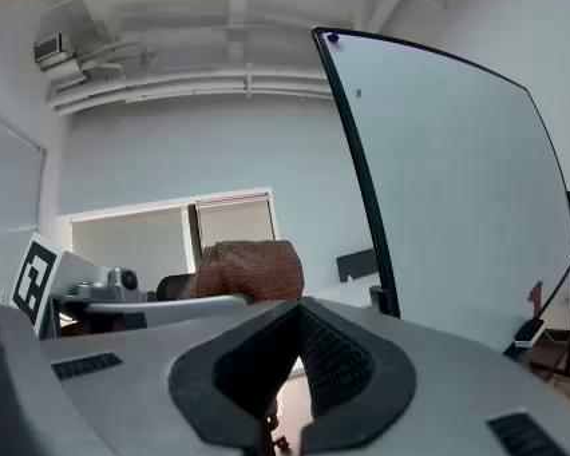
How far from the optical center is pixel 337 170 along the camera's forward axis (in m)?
2.099

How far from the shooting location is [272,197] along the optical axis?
196.1cm

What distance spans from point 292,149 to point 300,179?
34.6 cm

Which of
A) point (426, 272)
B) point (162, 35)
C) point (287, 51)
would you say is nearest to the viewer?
point (426, 272)

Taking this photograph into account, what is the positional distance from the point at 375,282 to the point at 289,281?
205.9 centimetres

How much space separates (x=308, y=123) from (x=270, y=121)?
425 mm

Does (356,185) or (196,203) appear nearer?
(196,203)

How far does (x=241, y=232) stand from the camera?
196.7cm

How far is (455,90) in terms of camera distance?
0.371m

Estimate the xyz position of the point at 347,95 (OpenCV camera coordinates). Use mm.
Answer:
(119, -253, 327)

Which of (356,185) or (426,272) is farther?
(356,185)

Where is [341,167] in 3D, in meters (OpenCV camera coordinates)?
(0.629, -0.661, 2.109)

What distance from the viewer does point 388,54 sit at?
35.1 cm

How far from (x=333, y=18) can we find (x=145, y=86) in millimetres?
2163

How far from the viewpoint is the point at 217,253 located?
15.6 centimetres

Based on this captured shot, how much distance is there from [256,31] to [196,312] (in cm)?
269.3

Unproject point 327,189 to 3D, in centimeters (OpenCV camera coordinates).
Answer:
(44.3, -40.5, 206.4)

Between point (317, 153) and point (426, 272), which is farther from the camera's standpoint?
point (317, 153)

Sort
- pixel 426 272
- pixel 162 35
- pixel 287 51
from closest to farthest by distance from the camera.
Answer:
pixel 426 272, pixel 162 35, pixel 287 51

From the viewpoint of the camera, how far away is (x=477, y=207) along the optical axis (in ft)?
1.116

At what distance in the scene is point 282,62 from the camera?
2.056 metres

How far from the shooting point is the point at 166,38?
143.8cm
